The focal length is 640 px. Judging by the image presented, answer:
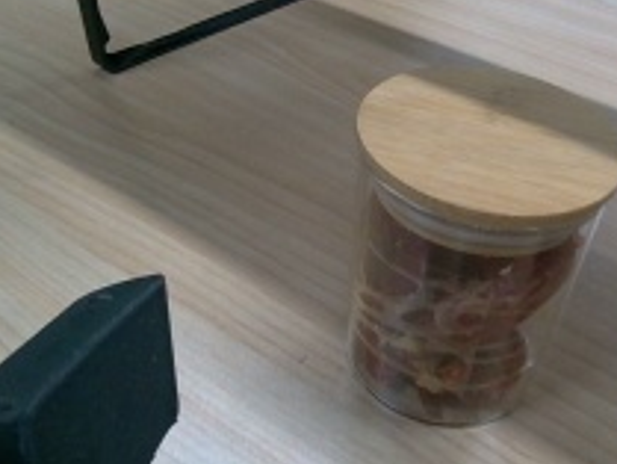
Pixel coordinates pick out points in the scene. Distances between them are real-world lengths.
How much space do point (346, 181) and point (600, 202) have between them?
155 mm

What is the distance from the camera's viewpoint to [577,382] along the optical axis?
0.661ft

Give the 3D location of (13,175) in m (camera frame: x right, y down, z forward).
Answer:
(-0.122, -0.023, 0.285)

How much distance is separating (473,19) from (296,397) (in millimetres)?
321

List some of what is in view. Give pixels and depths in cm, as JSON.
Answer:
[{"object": "board", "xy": [491, 149], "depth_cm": 15.2}]

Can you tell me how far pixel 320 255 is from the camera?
24.8 cm

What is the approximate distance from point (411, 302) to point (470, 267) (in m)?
0.022

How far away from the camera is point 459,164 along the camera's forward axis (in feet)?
0.483

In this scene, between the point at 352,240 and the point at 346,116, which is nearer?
the point at 352,240

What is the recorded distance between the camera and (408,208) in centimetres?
14.6

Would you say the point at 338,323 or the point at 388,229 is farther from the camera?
the point at 338,323

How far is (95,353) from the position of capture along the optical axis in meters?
0.065

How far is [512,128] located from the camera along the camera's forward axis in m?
0.159

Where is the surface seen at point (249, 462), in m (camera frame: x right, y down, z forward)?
(-0.016, 0.065, 0.181)

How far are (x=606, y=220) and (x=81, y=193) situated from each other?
0.222 meters

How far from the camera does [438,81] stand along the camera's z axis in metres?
0.177

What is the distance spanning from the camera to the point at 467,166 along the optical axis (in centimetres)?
14.7

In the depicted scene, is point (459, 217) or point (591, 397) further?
point (591, 397)
